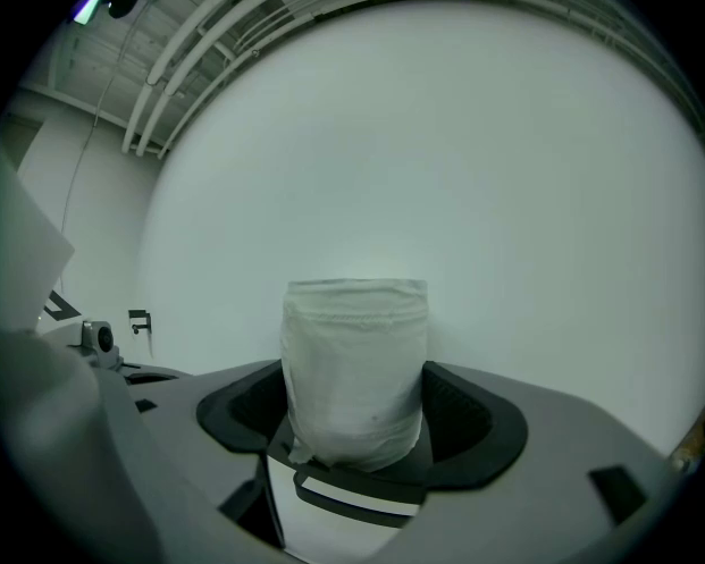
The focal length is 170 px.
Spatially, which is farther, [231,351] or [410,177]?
[231,351]

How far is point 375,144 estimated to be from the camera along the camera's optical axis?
0.580 feet

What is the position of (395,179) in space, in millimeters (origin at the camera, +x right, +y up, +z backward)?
(47, 110, -165)

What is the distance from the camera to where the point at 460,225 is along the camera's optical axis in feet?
0.46

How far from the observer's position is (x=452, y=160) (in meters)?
0.14

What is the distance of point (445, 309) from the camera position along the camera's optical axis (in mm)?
141

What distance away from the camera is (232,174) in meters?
0.24

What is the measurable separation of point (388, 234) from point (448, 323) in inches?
3.99

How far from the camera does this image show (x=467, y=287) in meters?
0.14

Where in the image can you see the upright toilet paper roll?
(354, 370)

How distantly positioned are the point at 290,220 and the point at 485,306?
229 millimetres

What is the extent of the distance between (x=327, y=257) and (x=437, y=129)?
0.20 m

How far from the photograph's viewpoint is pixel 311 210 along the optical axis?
193 millimetres

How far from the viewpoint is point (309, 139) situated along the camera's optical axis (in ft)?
0.69

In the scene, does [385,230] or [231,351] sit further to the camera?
[231,351]

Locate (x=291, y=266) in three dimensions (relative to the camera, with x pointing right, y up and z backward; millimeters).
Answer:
(-71, 18, -191)

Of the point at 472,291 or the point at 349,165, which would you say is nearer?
the point at 472,291

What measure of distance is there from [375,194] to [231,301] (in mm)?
234
